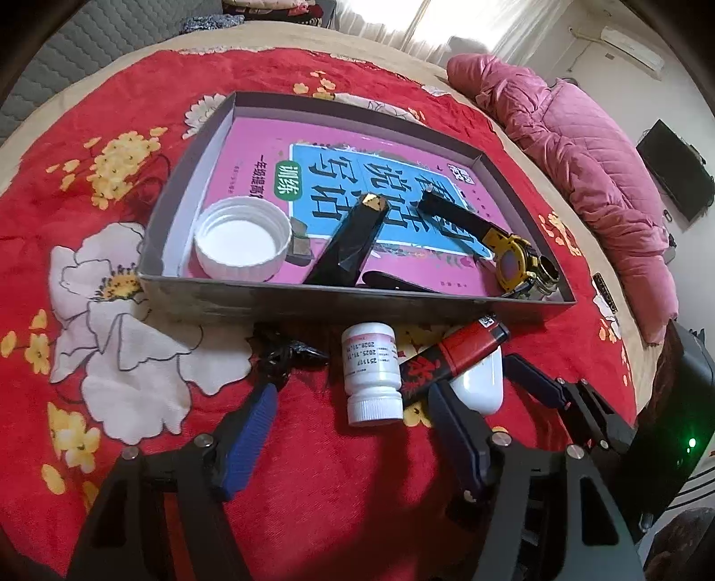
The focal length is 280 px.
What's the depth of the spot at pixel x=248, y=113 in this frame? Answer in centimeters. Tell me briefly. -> The depth of the spot at pixel x=248, y=113 is 20.3 centimeters.
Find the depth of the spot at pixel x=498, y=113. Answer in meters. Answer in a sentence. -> From the viewpoint of this photo, the spot at pixel x=498, y=113 is 0.632 meters away.
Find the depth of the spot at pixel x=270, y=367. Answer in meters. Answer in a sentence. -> The z-distance from the camera to the spot at pixel x=270, y=367 is 0.121 meters.
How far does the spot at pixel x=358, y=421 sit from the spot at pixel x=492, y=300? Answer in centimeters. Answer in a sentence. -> In the real scene, the spot at pixel x=492, y=300 and the spot at pixel x=358, y=421 are separated by 9.7 centimeters, point to point.
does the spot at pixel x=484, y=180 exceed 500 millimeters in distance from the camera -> No
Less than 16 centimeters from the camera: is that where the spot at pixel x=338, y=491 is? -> Yes
